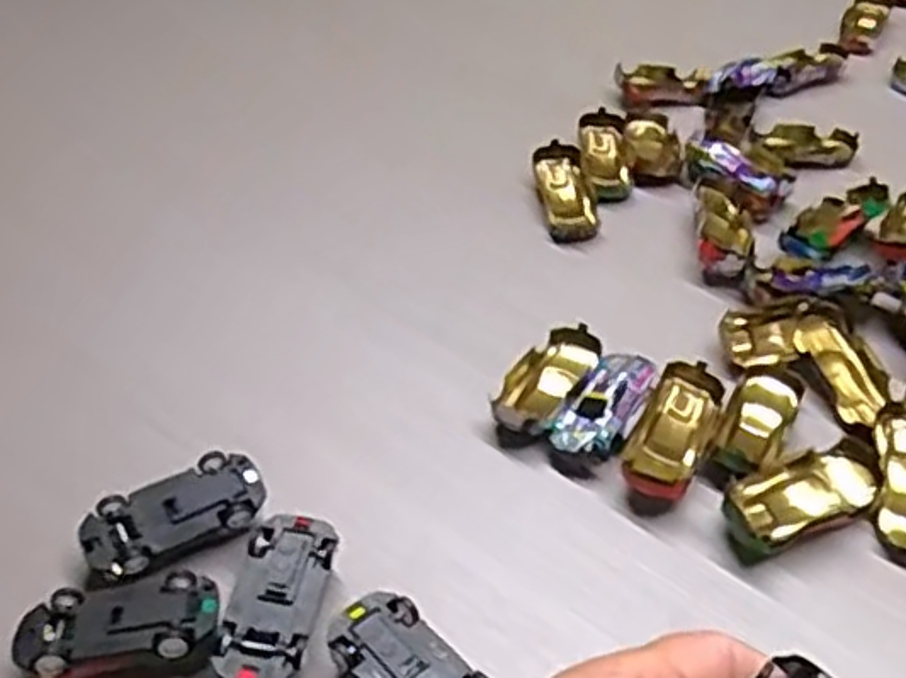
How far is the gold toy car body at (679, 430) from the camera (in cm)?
42.8
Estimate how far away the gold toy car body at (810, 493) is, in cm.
40.6
